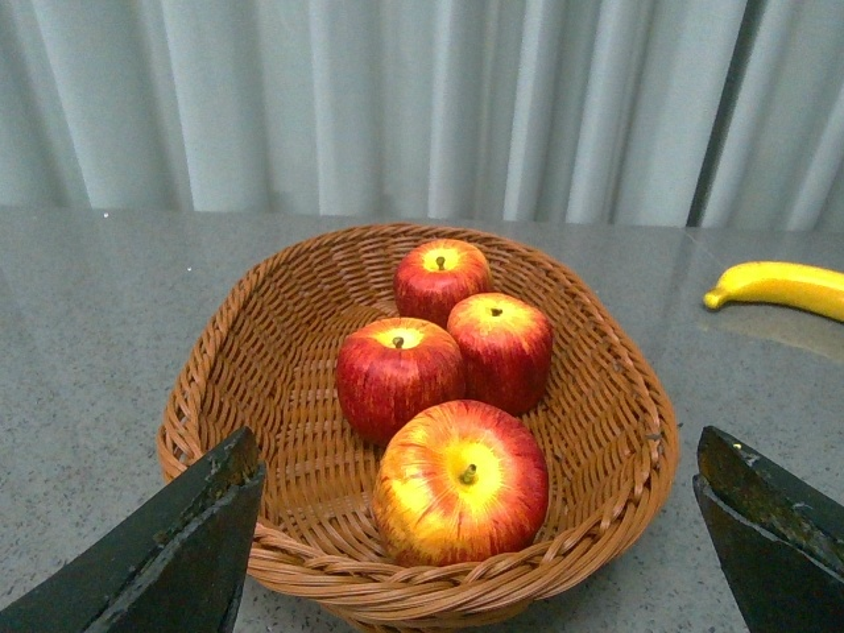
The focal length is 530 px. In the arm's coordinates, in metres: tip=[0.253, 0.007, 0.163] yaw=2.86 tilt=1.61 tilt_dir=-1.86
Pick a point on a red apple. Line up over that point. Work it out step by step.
Red apple: at (400, 365)
Spot straight below the gripper: below the image
Offset right in the image ~ -0.016 m
Offset up in the image ~ 0.141 m
Image right, in the arm's axes = (cos(yaw), sin(yaw)) = (cos(2.86), sin(2.86)) = (-0.961, 0.278)
Image up, in the arm's axes = (-sin(yaw), cos(yaw)) = (-0.278, -0.961)
Move = offset right * image right + offset up * image up = -0.016 * (-0.961, 0.278) + 0.141 * (-0.278, -0.961) = (-0.024, -0.140) m
Goal = tip + move = (0.253, 0.007) + (-0.024, -0.140) = (0.229, -0.133) m
Length of the move = sqrt((-0.024)**2 + (-0.140)**2) = 0.142 m
Lined up already (within 0.02 m)? 0.142 >= 0.02, so no
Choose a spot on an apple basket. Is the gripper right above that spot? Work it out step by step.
Apple basket: at (259, 368)
Spot straight below the gripper: below the image
Offset right in the image ~ -0.104 m
Offset up in the image ~ 0.195 m
Image right, in the arm's axes = (cos(yaw), sin(yaw)) = (cos(2.86), sin(2.86)) = (-0.961, 0.278)
Image up, in the arm's axes = (-sin(yaw), cos(yaw)) = (-0.278, -0.961)
Move = offset right * image right + offset up * image up = -0.104 * (-0.961, 0.278) + 0.195 * (-0.278, -0.961) = (0.046, -0.216) m
Goal = tip + move = (0.253, 0.007) + (0.046, -0.216) = (0.299, -0.209) m
Length of the move = sqrt(0.046**2 + (-0.216)**2) = 0.221 m
Lined up (within 0.02 m)? 0.221 >= 0.02, so no
